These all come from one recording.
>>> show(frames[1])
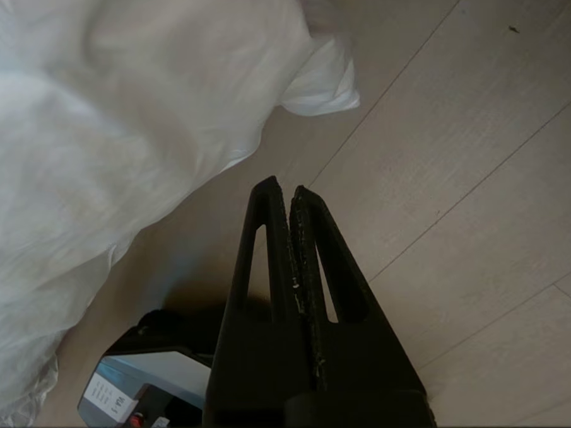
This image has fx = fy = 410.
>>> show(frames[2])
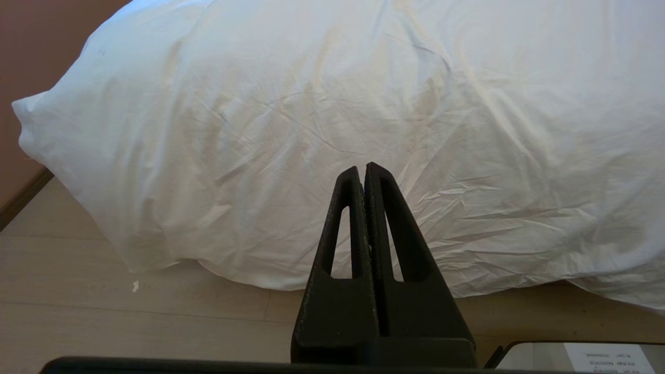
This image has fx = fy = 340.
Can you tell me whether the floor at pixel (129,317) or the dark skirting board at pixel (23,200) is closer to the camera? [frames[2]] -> the floor
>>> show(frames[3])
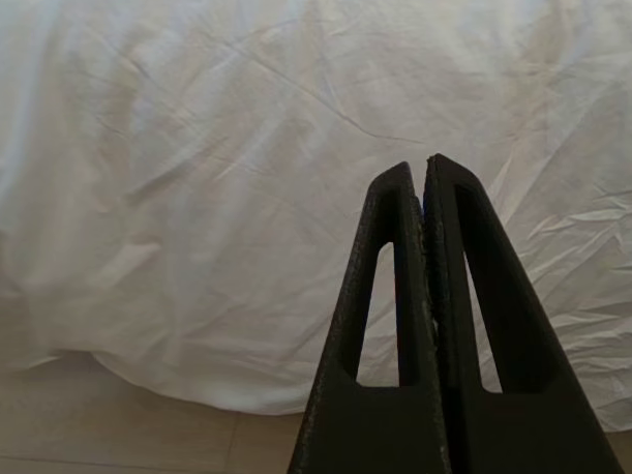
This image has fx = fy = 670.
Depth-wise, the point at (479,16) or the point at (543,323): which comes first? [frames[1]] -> the point at (479,16)
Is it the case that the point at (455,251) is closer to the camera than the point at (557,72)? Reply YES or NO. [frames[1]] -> NO
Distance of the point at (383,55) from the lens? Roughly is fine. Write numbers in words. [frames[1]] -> twenty-five inches
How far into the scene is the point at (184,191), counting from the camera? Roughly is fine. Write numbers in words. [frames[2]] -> twenty inches
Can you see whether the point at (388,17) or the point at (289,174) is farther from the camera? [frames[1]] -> the point at (289,174)
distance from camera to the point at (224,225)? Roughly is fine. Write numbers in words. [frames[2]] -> twenty-one inches
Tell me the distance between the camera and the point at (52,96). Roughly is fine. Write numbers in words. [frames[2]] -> nineteen inches
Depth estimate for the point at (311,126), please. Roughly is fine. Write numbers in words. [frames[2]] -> seventeen inches
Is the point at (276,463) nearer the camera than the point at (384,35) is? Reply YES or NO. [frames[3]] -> NO
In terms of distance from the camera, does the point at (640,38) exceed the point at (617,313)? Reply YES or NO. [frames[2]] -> NO
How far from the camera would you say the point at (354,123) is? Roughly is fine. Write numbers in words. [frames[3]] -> seventeen inches
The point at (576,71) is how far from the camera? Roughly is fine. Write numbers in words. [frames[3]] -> sixteen inches
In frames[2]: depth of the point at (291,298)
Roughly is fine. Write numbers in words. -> thirty-one inches
